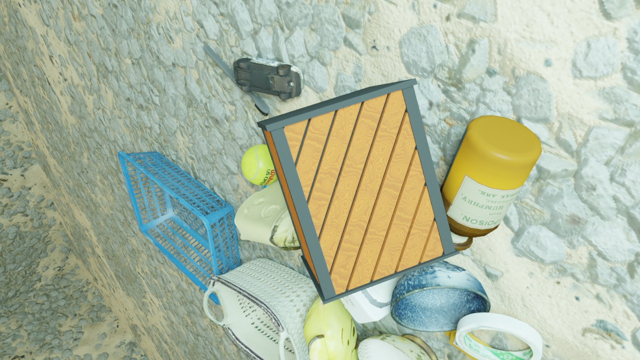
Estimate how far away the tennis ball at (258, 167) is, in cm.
72.9
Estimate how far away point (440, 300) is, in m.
0.53
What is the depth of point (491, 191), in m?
0.43
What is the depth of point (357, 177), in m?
0.41
